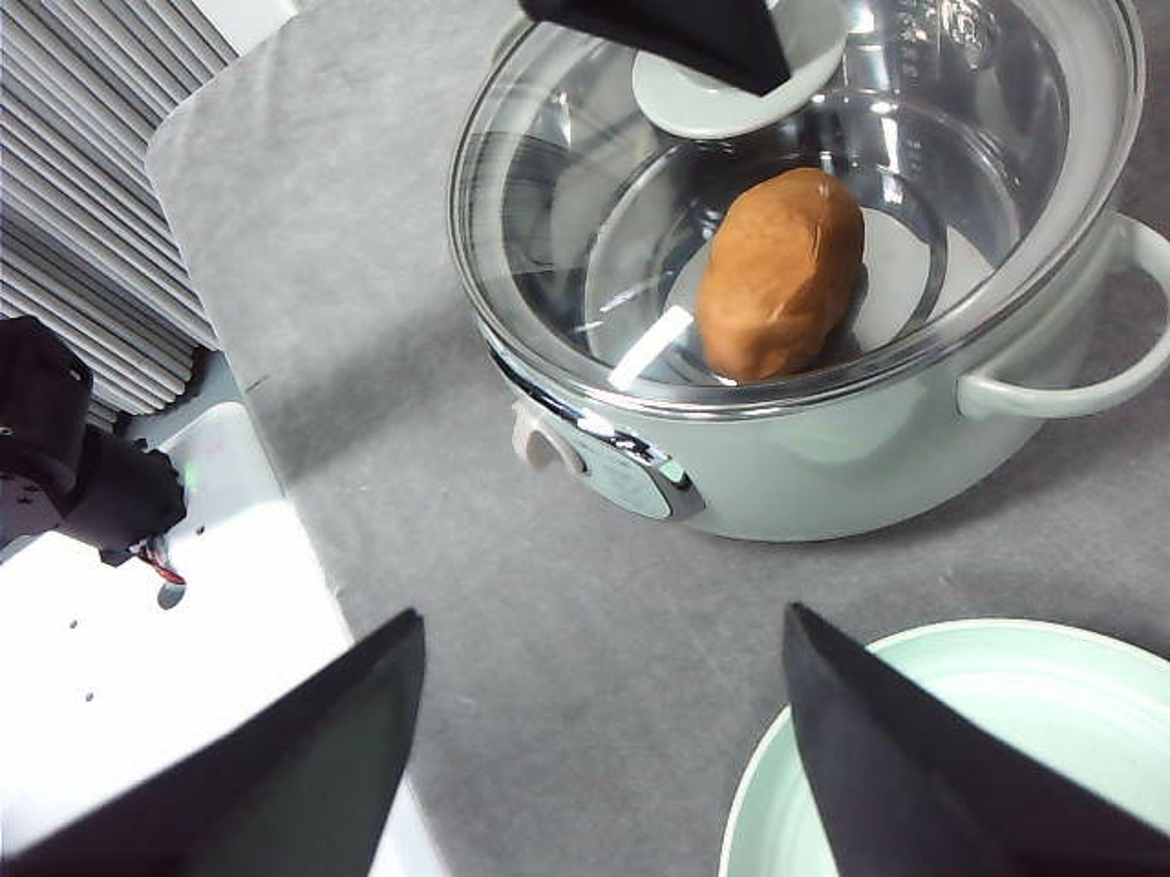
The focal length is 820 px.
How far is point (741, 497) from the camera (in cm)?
30.1
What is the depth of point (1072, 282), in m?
0.247
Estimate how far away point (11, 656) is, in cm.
49.2
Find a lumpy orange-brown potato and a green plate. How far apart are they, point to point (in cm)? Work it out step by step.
Lumpy orange-brown potato: at (777, 287), depth ≈ 30.7 cm
Green plate: at (1079, 698), depth ≈ 29.8 cm
Offset across the image ≈ 18.3 cm
Depth offset = 30.7 - 29.8 = 0.9 cm
Distance = √(offset across the image² + depth offset²) = √(18.3² + 0.9²) = 18.3 cm
